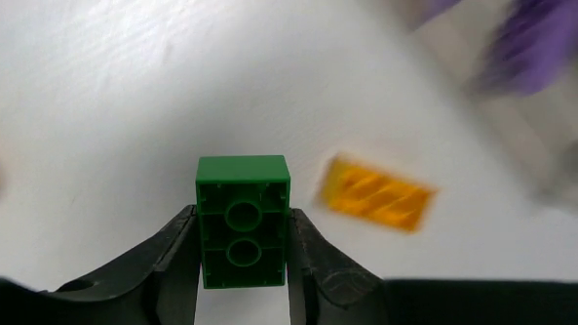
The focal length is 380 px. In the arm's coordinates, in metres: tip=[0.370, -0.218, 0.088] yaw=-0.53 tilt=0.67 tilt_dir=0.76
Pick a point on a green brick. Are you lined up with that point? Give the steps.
Green brick: at (243, 191)
Where the gripper would land, going straight down: (245, 216)
Gap right in the image ≈ -0.003 m
Gap up in the image ≈ 0.015 m
Image right, in the arm's axes = (cos(yaw), sin(yaw)) = (cos(-0.53), sin(-0.53)) = (0.863, -0.506)
Image up, in the arm's axes = (-sin(yaw), cos(yaw)) = (0.506, 0.863)
Move = gap right × image right + gap up × image up = -0.003 × (0.863, -0.506) + 0.015 × (0.506, 0.863) = (0.005, 0.014) m
Target = tip + move = (0.370, -0.218) + (0.005, 0.014) = (0.375, -0.204) m
Distance to move = √(0.005² + 0.014²) = 0.015 m
Lined up (within 0.02 m)? 0.015 < 0.02, so yes
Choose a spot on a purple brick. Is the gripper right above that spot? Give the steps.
Purple brick: at (535, 42)
Where the gripper would land, going straight down: (245, 216)
Gap right in the image ≈ 0.167 m
Gap up in the image ≈ 0.071 m
Image right, in the arm's axes = (cos(yaw), sin(yaw)) = (cos(-0.53), sin(-0.53)) = (0.863, -0.506)
Image up, in the arm's axes = (-sin(yaw), cos(yaw)) = (0.506, 0.863)
Move = gap right × image right + gap up × image up = 0.167 × (0.863, -0.506) + 0.071 × (0.506, 0.863) = (0.180, -0.023) m
Target = tip + move = (0.370, -0.218) + (0.180, -0.023) = (0.550, -0.241) m
Distance to move = √(0.180² + (-0.023)²) = 0.181 m
Lined up (within 0.02 m)? 0.181 ≥ 0.02, so no
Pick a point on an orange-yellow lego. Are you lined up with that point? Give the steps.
Orange-yellow lego: at (358, 189)
Where the gripper would land, going straight down: (245, 216)
Gap right in the image ≈ 0.074 m
Gap up in the image ≈ -0.009 m (as if seen from straight overhead; perspective puts the point's pixel above the landing spot)
Image right, in the arm's axes = (cos(yaw), sin(yaw)) = (cos(-0.53), sin(-0.53)) = (0.863, -0.506)
Image up, in the arm's axes = (-sin(yaw), cos(yaw)) = (0.506, 0.863)
Move = gap right × image right + gap up × image up = 0.074 × (0.863, -0.506) + (-0.009) × (0.506, 0.863) = (0.059, -0.045) m
Target = tip + move = (0.370, -0.218) + (0.059, -0.045) = (0.429, -0.263) m
Distance to move = √(0.059² + (-0.045)²) = 0.074 m
Lined up (within 0.02 m)? 0.074 ≥ 0.02, so no
